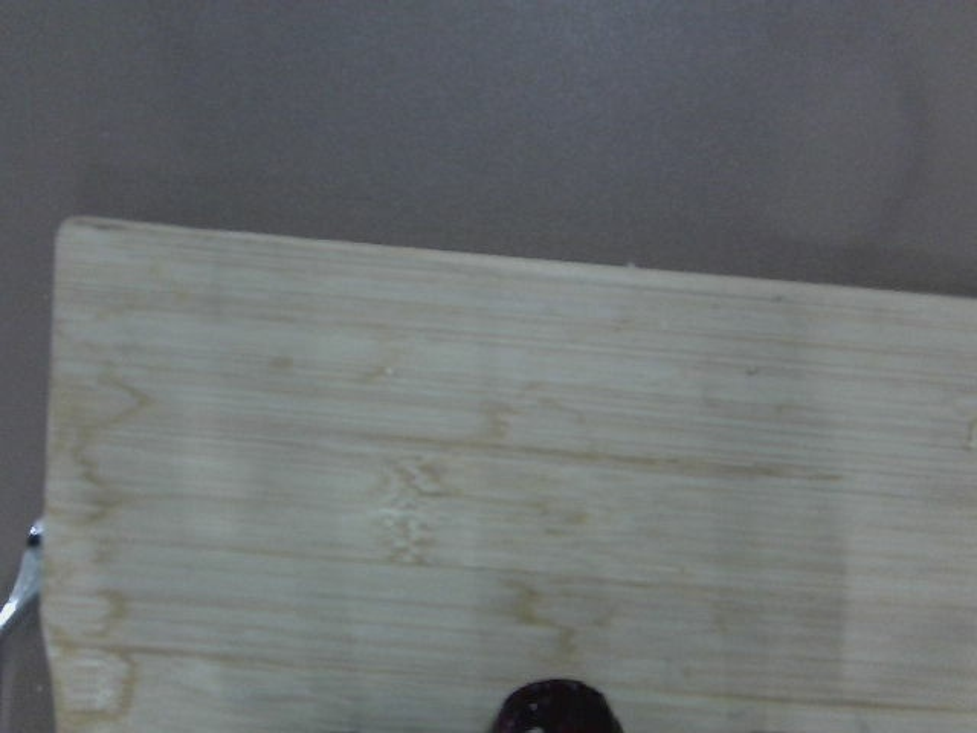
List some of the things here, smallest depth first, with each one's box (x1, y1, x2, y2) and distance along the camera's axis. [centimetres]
wooden cutting board: [44, 218, 977, 733], 13.9 cm
shiny metal utensil: [0, 519, 43, 641], 15.3 cm

